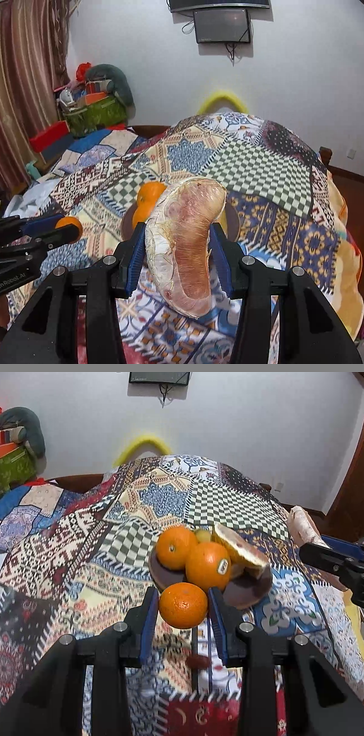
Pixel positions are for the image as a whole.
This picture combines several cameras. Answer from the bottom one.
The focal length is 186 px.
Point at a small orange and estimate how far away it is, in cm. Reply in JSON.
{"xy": [183, 606], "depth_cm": 10.9}
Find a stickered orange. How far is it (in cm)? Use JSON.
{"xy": [208, 566], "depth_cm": 21.1}
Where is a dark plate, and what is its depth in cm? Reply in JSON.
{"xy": [247, 592], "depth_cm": 24.9}
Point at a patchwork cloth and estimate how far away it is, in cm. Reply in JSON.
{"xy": [69, 562], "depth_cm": 24.1}
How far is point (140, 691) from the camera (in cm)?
13.6
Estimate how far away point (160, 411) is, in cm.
105.8
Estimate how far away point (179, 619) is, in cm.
10.8
